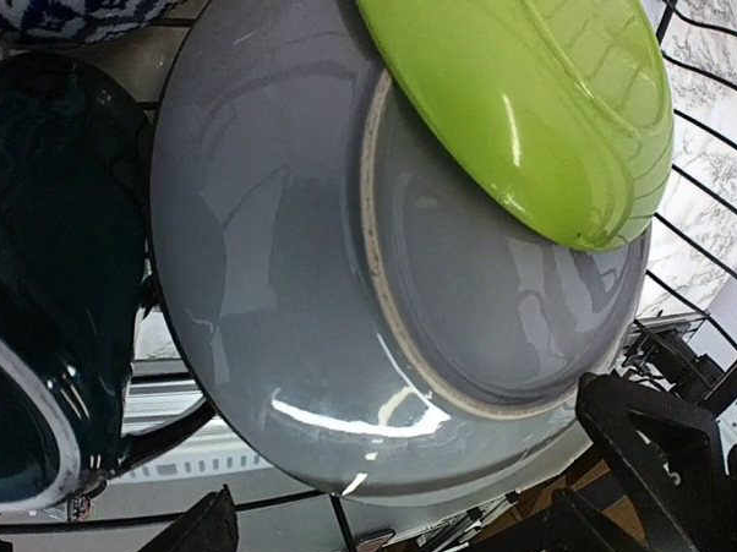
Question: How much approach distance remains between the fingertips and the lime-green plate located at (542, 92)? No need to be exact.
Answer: 0.03 m

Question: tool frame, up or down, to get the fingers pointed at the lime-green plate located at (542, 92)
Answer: up

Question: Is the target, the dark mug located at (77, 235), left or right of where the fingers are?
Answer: left

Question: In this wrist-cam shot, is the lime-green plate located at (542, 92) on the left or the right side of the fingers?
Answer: right

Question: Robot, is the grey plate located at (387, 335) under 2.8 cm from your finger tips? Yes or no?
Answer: no

